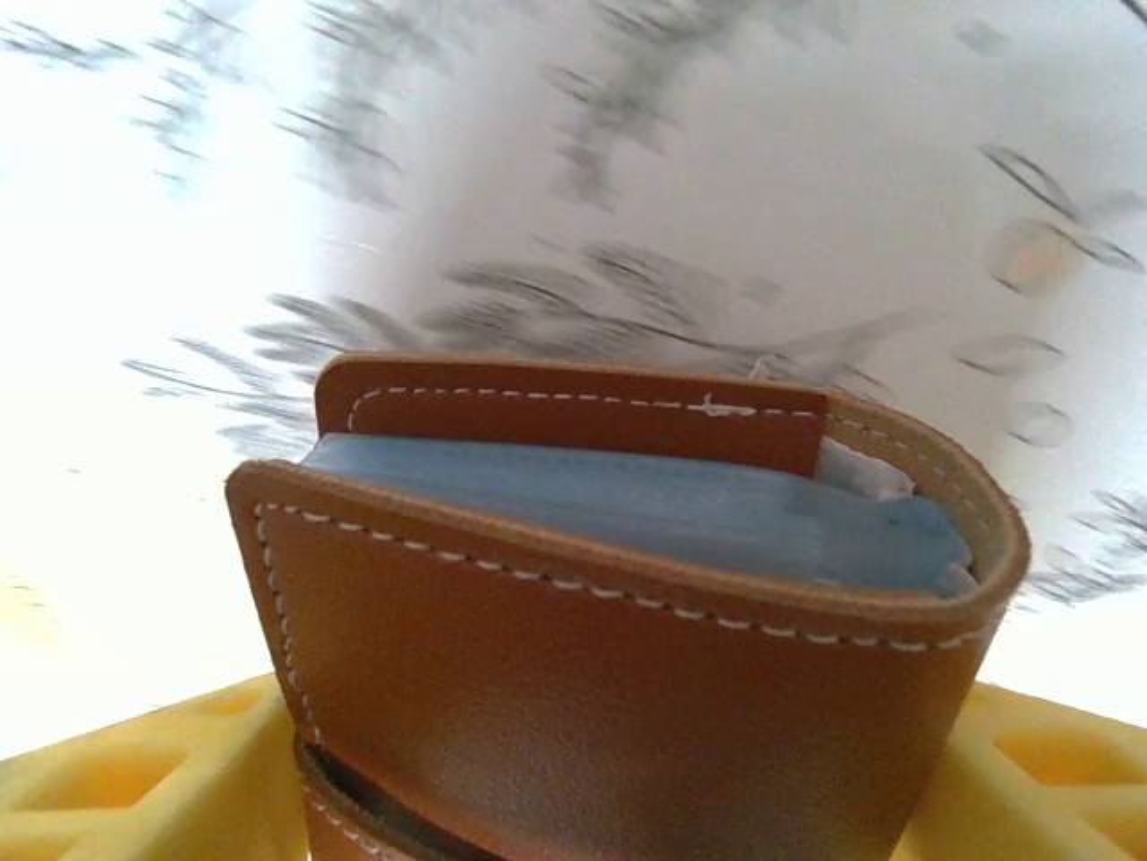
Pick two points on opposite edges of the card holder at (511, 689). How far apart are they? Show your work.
Real size: about 6.8 cm
Edge pixels: (257, 607), (1004, 607)
Size in the image = 1004 - 257 = 747 px
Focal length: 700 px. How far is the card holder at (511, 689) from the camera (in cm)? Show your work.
Depth = focal length * real size / size in the image = 700 * 6.8 / 747 = 6.4 cm
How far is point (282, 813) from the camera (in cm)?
7.9
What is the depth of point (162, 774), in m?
0.070
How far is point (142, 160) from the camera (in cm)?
8.9
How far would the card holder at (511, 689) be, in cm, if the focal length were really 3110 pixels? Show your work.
Depth = focal length * real size / size in the image = 3110 * 6.8 / 747 = 28.3 cm
